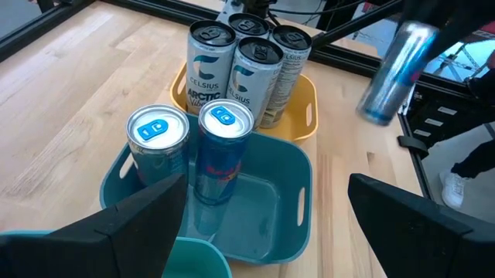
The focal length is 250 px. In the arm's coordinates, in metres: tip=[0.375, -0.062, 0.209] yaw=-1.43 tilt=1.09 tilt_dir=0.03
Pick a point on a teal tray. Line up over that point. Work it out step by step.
Teal tray: pixel (263, 208)
Where the gripper would land: (229, 267)
Offset right in the image ~ 0.052 m
Offset up in the image ~ 0.096 m
Image right, in the arm's axes = (cos(yaw), sin(yaw)) = (cos(-1.43), sin(-1.43)) = (0.140, -0.990)
Image up, in the arm's axes = (-sin(yaw), cos(yaw)) = (0.990, 0.140)
Move = offset right * image right + offset up * image up = 0.052 * (0.140, -0.990) + 0.096 * (0.990, 0.140) = (0.102, -0.038) m
Target = tip + move = (0.375, -0.062) + (0.102, -0.038) = (0.477, -0.100) m
Distance to move = sqrt(0.102**2 + (-0.038)**2) = 0.109 m
Lined up before moving (within 0.02 m)? 0.109 >= 0.02, so no
